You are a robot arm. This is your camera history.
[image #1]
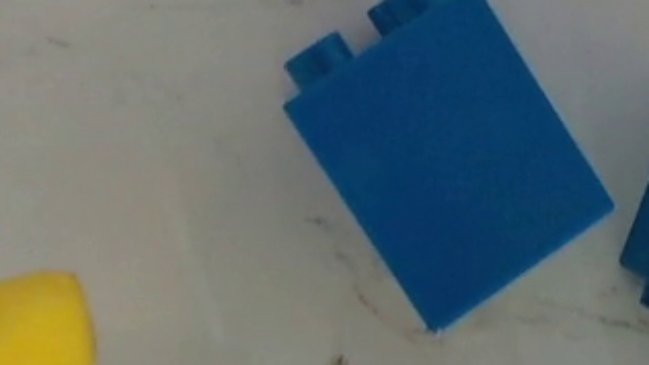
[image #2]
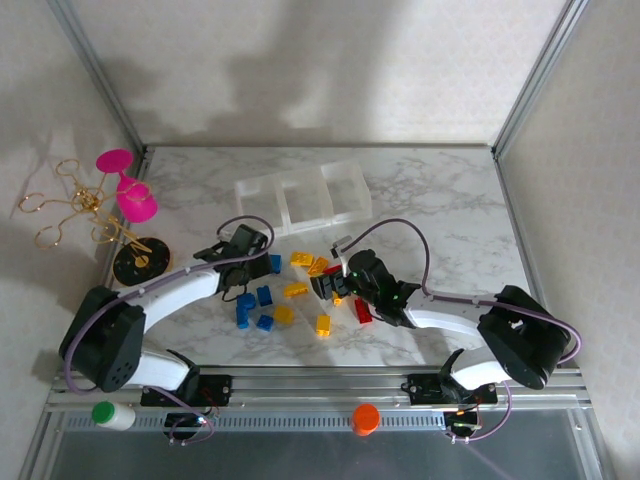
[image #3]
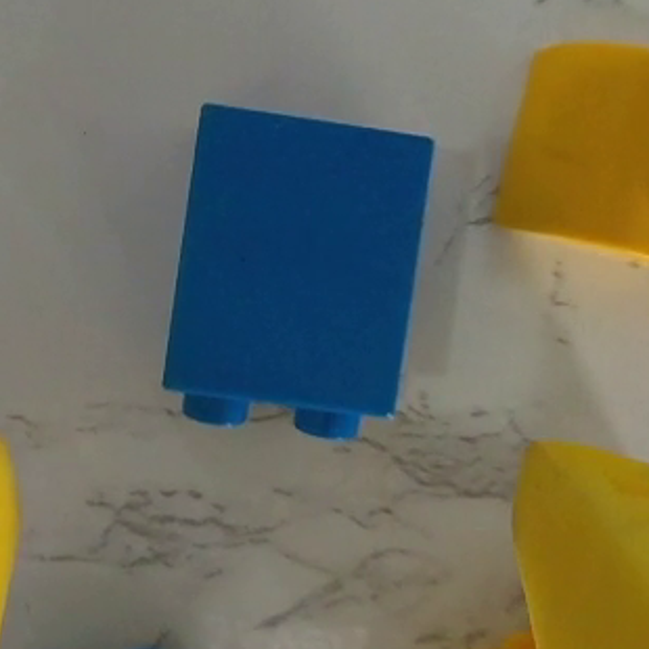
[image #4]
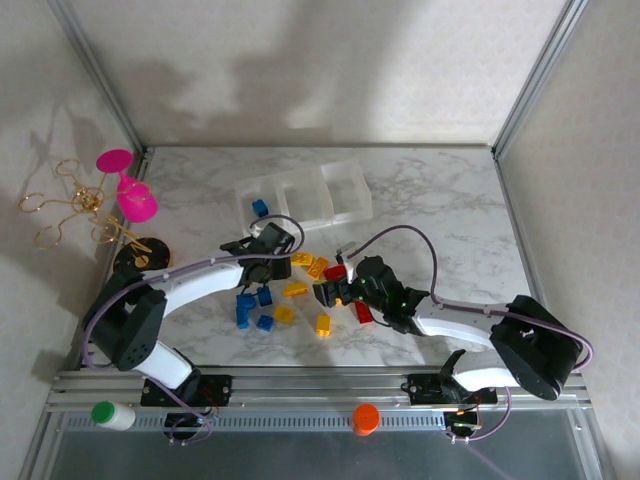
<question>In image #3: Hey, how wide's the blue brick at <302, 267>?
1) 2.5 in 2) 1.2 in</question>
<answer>2)</answer>
